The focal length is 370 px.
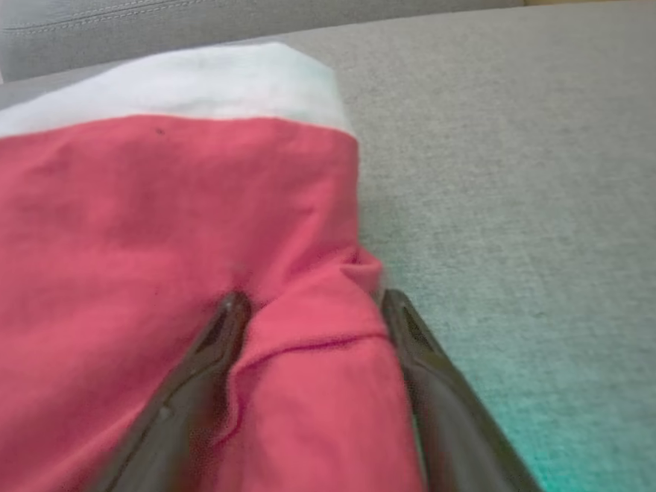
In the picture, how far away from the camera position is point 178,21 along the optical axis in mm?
347

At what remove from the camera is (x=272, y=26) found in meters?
0.352

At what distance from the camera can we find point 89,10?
34.0 cm

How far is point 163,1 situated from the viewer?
0.339 metres

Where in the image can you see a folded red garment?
(54, 273)

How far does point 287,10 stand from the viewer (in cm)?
34.6

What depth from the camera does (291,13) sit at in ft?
1.143

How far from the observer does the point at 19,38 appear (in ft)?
1.159

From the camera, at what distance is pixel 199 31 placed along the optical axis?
1.156 feet
